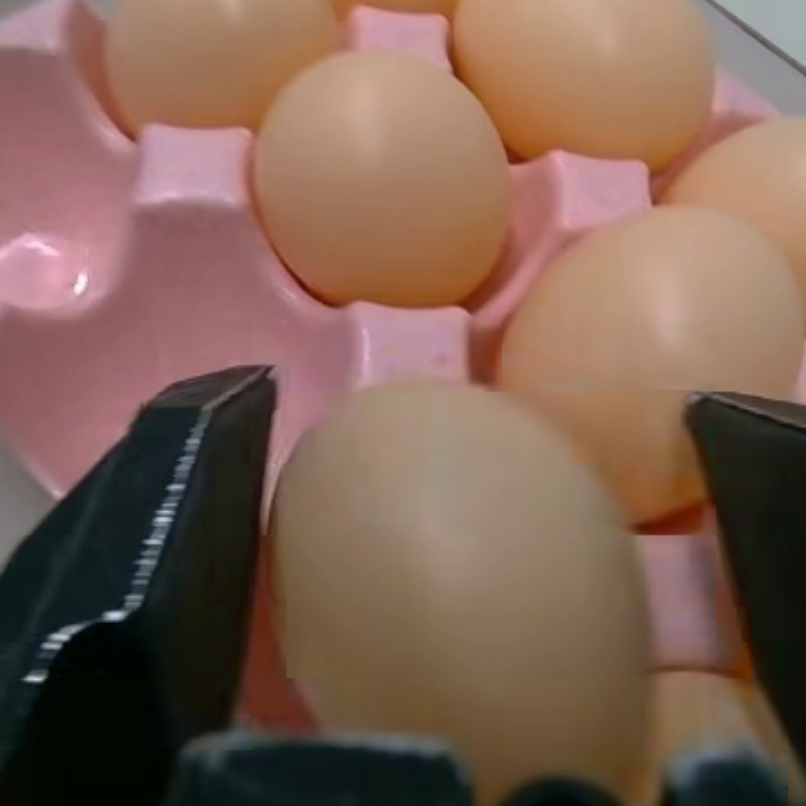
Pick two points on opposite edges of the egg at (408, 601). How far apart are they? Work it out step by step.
Physical size ≈ 3.8 cm
Endpoints: (275, 615), (643, 579)
Apparent size = √((643 − 275)² + (615 − 579)²) = 370 px
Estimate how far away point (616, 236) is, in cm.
12.0
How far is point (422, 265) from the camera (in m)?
0.126
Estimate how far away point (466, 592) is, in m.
0.079
